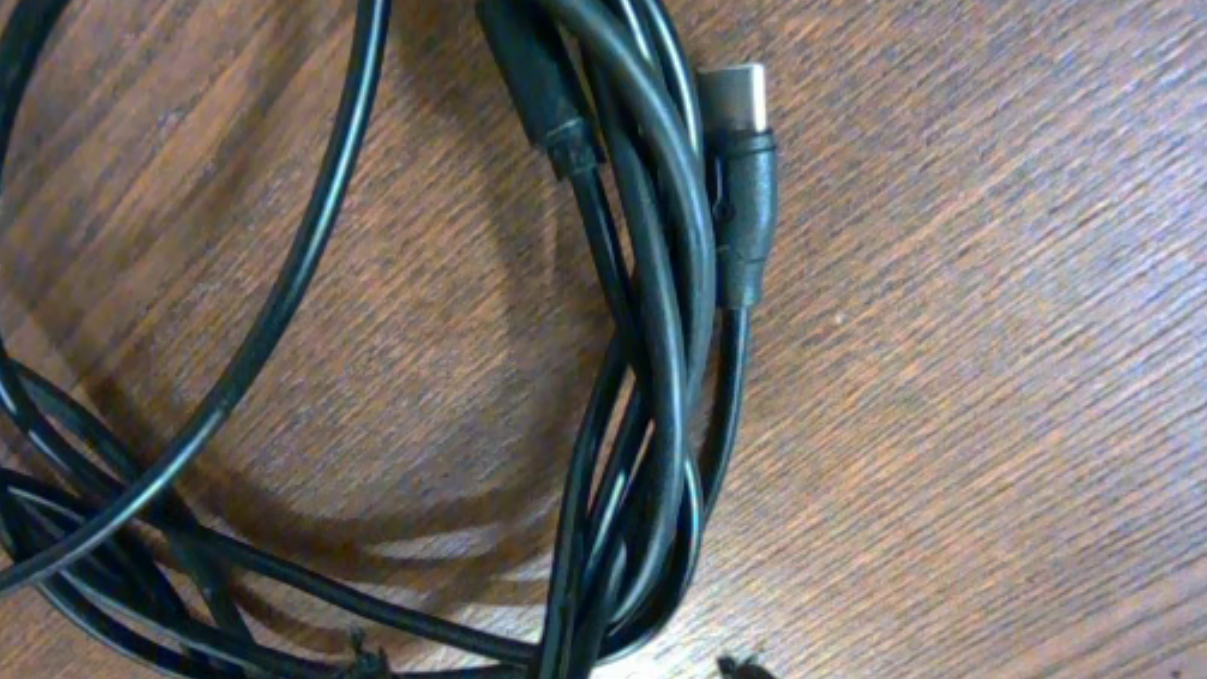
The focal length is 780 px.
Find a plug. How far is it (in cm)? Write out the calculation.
Position in the image: (730, 87)
Opposite edges: (732, 67), (755, 304)
Apparent size = √((755 − 732)² + (304 − 67)²) = 238 px
True size ≈ 2.8 cm
Depth = focal length × true size ÷ apparent size = 780 × 2.8 ÷ 238 = 9.2 cm
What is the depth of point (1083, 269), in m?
0.10
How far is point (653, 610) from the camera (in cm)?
10.5
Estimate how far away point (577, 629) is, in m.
0.10
